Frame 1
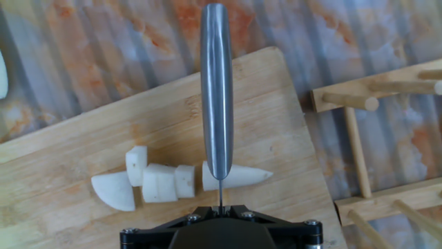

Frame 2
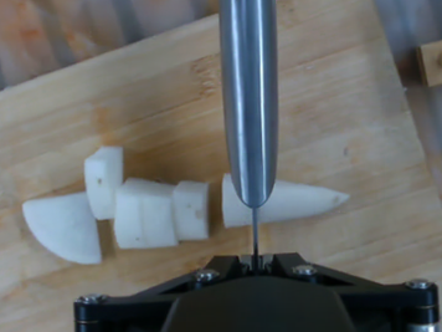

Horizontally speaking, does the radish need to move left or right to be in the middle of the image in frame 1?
right
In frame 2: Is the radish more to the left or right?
left
